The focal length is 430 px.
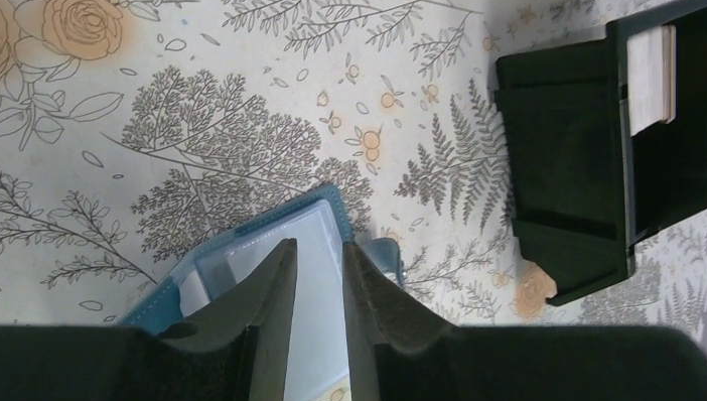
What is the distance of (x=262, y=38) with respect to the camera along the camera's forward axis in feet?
0.64

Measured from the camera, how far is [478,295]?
1.006ft

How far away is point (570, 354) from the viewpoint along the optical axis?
0.109 ft

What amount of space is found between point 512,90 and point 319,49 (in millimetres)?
128

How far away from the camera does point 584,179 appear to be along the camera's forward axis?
25.9 cm

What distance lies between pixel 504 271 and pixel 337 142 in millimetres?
171

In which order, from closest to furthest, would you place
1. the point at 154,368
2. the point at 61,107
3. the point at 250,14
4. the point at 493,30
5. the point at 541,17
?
the point at 154,368
the point at 61,107
the point at 250,14
the point at 493,30
the point at 541,17

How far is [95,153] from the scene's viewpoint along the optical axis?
0.531ft

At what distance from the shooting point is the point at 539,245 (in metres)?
0.30

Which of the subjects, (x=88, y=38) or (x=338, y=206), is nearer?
(x=88, y=38)

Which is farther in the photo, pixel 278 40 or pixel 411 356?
pixel 278 40

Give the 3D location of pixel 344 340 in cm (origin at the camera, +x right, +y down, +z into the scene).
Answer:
(-0.5, 7.8, 24.4)

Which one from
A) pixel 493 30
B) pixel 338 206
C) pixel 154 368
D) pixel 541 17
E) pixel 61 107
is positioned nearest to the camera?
pixel 154 368

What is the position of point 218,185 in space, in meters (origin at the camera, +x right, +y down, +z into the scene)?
(-0.061, -0.007, 0.191)

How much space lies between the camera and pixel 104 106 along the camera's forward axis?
161mm

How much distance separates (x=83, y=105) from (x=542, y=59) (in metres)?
0.24

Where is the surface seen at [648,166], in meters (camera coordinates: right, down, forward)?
(0.215, -0.025, 0.328)

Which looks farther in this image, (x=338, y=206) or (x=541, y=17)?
(x=541, y=17)

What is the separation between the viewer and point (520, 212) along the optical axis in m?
0.32

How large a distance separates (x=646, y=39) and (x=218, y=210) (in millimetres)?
237

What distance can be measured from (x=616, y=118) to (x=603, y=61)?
0.03 m

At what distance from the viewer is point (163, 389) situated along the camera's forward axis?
3.9 centimetres

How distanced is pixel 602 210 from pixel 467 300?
0.332 feet
